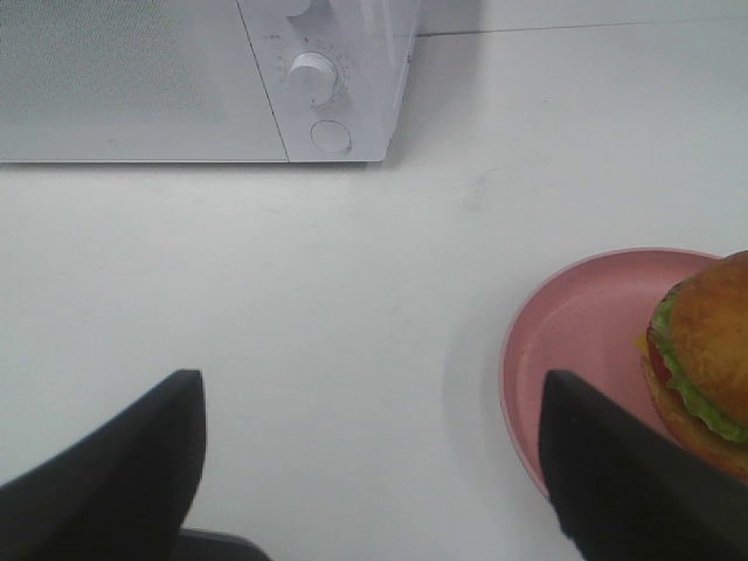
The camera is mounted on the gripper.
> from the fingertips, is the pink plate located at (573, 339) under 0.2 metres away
No.
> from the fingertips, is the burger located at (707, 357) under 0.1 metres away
No.
